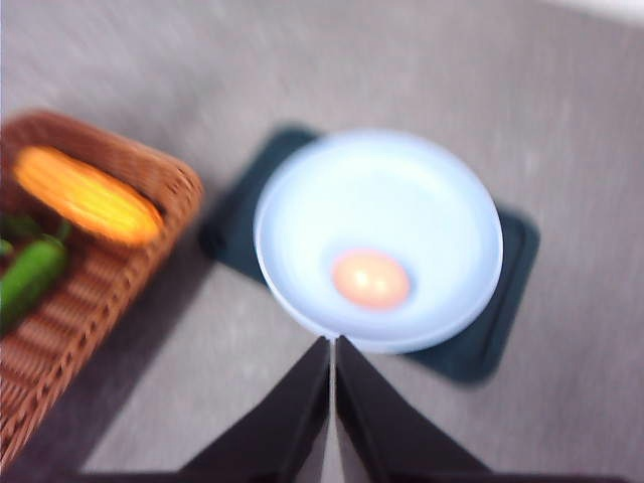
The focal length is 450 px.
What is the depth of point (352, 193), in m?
0.41
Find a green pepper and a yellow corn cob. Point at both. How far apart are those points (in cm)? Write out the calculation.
Green pepper: pixel (41, 264), depth ≈ 35.3 cm
Yellow corn cob: pixel (97, 201), depth ≈ 36.5 cm
Difference across the image ≈ 6.1 cm
Depth difference = 36.5 − 35.3 = 1.2 cm
Straight-line distance = √(difference across the image² + depth difference²) = √(6.1² + 1.2²) = 6.2 cm
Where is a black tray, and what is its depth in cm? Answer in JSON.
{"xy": [466, 357], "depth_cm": 34.6}
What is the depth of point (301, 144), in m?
0.46
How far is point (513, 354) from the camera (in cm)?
35.3
